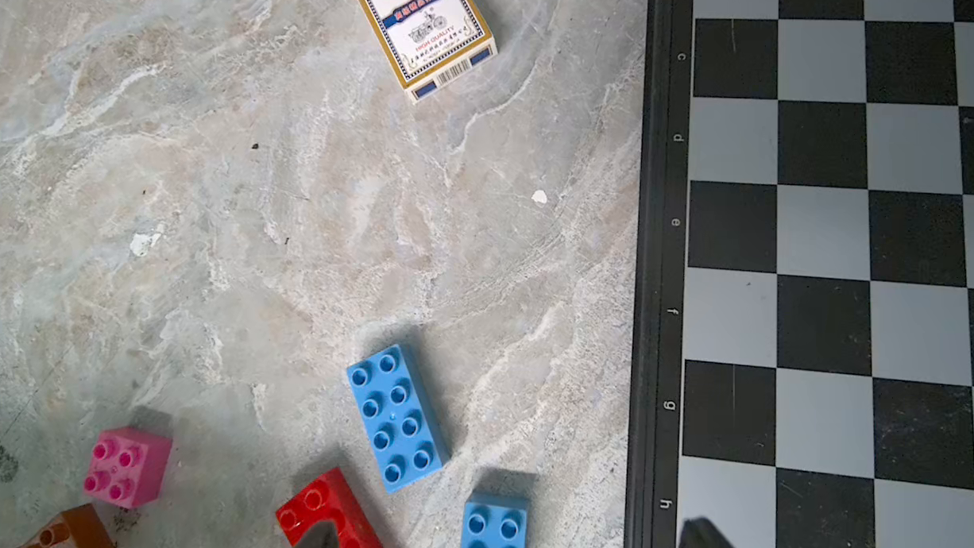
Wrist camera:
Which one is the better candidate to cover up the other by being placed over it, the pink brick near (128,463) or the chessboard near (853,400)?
the chessboard
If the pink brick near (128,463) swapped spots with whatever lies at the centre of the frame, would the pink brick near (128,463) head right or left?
right
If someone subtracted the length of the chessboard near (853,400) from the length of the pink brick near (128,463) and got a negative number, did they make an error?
no
